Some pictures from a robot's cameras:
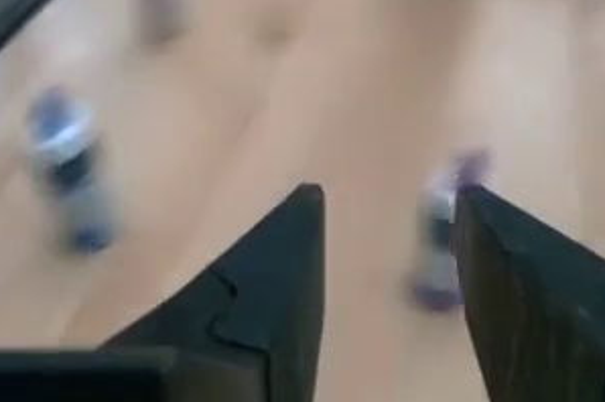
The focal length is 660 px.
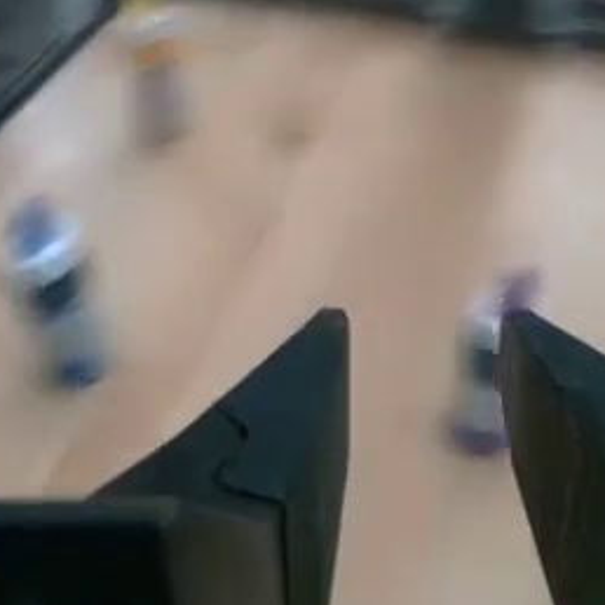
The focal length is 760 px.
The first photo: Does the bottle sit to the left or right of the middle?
left

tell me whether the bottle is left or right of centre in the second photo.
left

